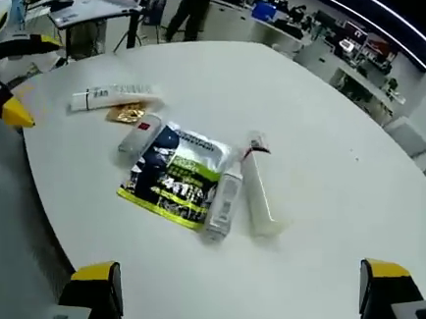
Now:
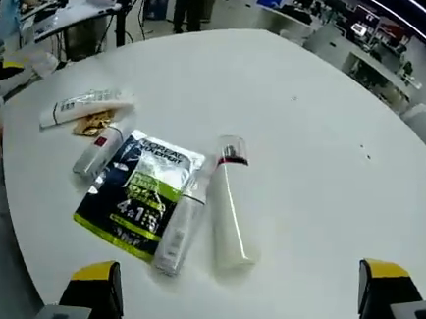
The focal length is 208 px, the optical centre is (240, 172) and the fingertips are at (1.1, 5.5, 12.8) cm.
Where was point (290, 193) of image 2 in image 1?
[299, 181]
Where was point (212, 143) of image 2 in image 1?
[238, 137]
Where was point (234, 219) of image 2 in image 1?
[264, 196]
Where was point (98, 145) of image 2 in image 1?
[142, 129]
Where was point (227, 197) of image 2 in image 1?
[257, 178]
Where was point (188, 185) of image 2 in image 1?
[225, 167]
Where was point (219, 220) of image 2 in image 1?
[252, 195]
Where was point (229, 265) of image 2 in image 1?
[264, 231]
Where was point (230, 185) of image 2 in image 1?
[258, 168]
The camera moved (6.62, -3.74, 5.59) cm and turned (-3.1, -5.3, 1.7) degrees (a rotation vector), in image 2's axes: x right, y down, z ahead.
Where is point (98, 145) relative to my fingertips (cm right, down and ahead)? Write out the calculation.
In image 1: (142, 129)
Lens distortion: too large to triangulate
Estimated depth ~ 21.9 cm
Right of the camera ~ -18.1 cm
Down from the camera ~ -3.4 cm
Offset = (right, down, depth) - fingertips = (-18.1, -3.4, 21.9) - (1.1, 5.5, 12.8) = (-19.2, -8.9, 9.1) cm
Would the fingertips close on that exact spot? no
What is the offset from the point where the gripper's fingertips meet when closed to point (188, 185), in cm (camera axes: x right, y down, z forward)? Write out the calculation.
In image 1: (225, 167)
Lens distortion: small
With the camera's turn undone = (225, 167) rotated by (3.1, 5.3, -1.7) degrees = (244, 156)
Shift in x = 244 - 188 = 56 px
Pixels from centre = 244 - 240 = 4 px
Depth = (focal length * move right - pixels from centre * move ahead) / shift = (208 * 6.62 - 4 * 5.59) / 56 = (1376.96 - 22.36) / 56 = 1354.6 / 56 = 24.2 cm
Right of the camera = (x - centre x) * depth / focal length = (188 - 240) * 24.2 / 208 = -6.0 cm
Down from the camera = (y - centre y) * depth / focal length = (185 - 172) * 24.2 / 208 = 1.5 cm
Offset = (right, down, depth) - fingertips = (-6.0, 1.5, 24.2) - (1.1, 5.5, 12.8) = (-7.1, -4.0, 11.4) cm
Would the fingertips close on that exact spot? no
